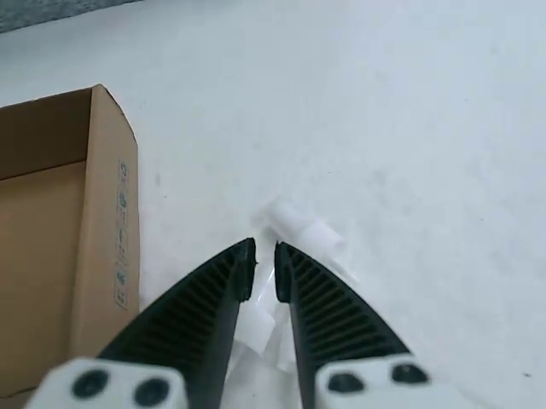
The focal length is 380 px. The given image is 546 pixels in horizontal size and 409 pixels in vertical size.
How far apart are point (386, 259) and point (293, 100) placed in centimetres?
13.3

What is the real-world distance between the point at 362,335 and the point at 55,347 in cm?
16.1

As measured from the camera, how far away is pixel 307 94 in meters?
0.27

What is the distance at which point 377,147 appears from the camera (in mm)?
239

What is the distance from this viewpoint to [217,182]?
23.3 cm

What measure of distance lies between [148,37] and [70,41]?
7.1 cm

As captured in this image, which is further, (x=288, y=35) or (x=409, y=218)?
(x=288, y=35)

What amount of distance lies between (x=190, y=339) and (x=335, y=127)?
191mm

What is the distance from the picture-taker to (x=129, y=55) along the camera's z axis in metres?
0.32

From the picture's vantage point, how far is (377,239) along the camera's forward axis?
0.20 meters

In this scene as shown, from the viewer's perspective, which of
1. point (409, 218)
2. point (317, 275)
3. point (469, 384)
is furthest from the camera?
point (409, 218)

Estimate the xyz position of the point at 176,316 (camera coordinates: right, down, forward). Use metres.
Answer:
(-0.026, 0.028, 0.096)

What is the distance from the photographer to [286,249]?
0.13 m

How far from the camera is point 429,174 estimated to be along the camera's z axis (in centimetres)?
22.4

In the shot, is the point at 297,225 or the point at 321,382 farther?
the point at 297,225

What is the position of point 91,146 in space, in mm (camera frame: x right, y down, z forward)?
(-89, -27, 183)

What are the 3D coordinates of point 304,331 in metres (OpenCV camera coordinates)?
(0.006, 0.031, 0.094)

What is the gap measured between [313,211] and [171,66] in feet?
0.58

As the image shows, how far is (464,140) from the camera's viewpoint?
0.24m

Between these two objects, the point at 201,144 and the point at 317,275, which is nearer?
the point at 317,275

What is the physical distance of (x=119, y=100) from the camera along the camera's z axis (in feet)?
0.94

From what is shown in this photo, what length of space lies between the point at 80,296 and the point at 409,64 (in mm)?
259

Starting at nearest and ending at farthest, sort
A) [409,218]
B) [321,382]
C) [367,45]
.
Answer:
1. [321,382]
2. [409,218]
3. [367,45]
